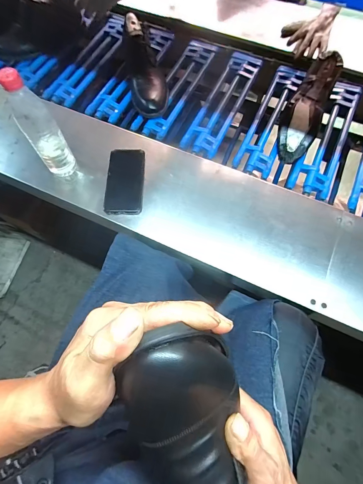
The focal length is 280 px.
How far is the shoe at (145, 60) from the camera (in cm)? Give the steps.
Edges: (133, 13), (151, 118)
True size across the line of sight ≈ 29.0 cm
Apparent size = sqrt((151 - 133)^2 + (118 - 13)^2) = 107 px
Depth = focal length * true size / apparent size = 280 * 29.0 / 107 = 75.9 cm
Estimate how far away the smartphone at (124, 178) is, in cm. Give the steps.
Edges: (127, 149), (122, 214)
True size across the line of sight ≈ 14.4 cm
Apparent size = sqrt((127 - 122)^2 + (214 - 149)^2) = 65 px
Depth = focal length * true size / apparent size = 280 * 14.4 / 65 = 62.0 cm
